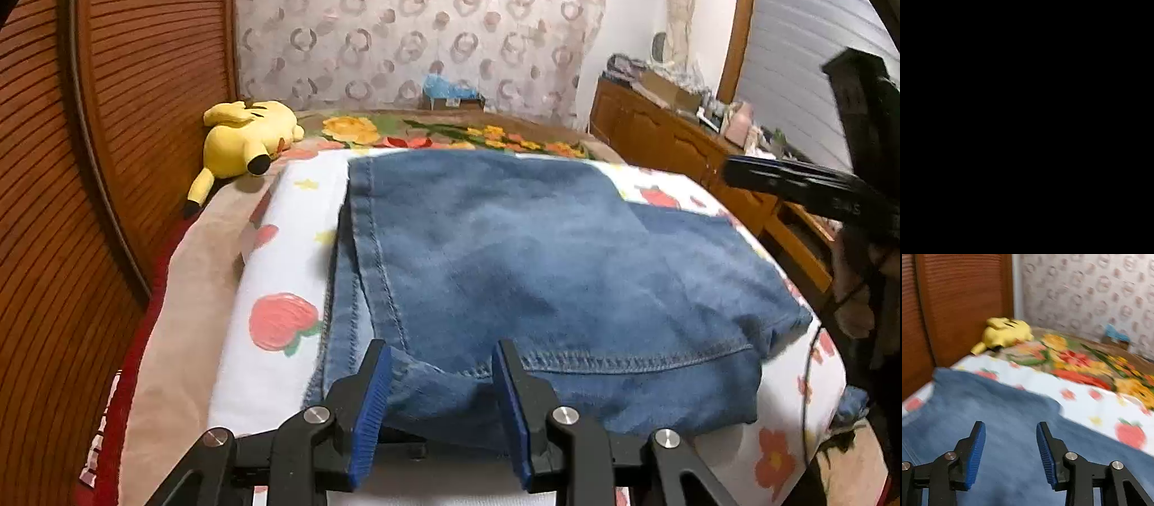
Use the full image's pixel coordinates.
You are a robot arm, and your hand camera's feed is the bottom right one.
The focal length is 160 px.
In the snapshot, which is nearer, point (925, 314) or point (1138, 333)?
point (925, 314)

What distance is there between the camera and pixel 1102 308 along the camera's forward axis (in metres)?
1.640

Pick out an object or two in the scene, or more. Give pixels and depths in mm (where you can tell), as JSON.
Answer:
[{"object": "jeans", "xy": [1012, 428]}, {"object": "floral bedspread", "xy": [1102, 367], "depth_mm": 1032}, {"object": "plush toy", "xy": [1007, 333], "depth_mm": 1058}]

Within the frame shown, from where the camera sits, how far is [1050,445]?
0.087 meters

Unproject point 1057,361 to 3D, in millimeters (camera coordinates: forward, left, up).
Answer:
(1029, -186, 114)

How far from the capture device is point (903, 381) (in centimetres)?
68.8

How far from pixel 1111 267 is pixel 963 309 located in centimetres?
161.3

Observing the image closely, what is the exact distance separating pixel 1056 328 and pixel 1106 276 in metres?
0.950

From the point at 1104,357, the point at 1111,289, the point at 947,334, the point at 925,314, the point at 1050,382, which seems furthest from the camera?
the point at 1111,289

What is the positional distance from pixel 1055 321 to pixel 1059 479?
6.928ft

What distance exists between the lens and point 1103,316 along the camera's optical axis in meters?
1.678

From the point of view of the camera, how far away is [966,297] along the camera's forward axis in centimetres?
87.3

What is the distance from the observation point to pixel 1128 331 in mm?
1617

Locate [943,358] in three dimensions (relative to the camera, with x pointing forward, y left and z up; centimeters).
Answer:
(88.2, 49.7, 13.2)

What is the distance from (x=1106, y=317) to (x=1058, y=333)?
2.634 ft

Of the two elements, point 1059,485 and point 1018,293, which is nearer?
point 1059,485

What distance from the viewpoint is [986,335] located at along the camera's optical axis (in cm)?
103.9

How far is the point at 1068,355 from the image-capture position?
3.671 feet
